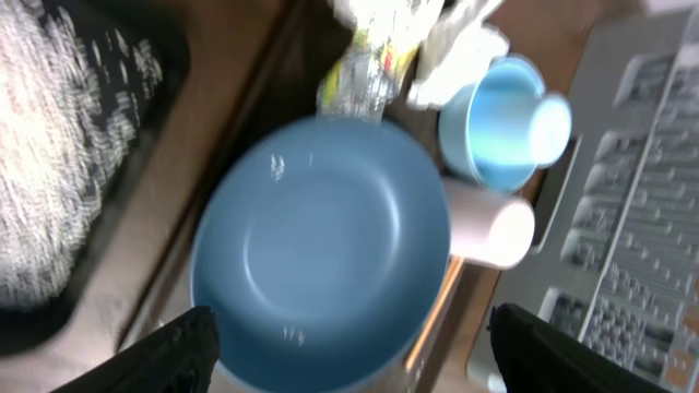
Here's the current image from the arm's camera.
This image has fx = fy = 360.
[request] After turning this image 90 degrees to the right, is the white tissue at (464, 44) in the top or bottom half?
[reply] bottom
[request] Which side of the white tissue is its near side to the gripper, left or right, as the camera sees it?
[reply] left
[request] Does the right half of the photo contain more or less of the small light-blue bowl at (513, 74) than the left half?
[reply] more
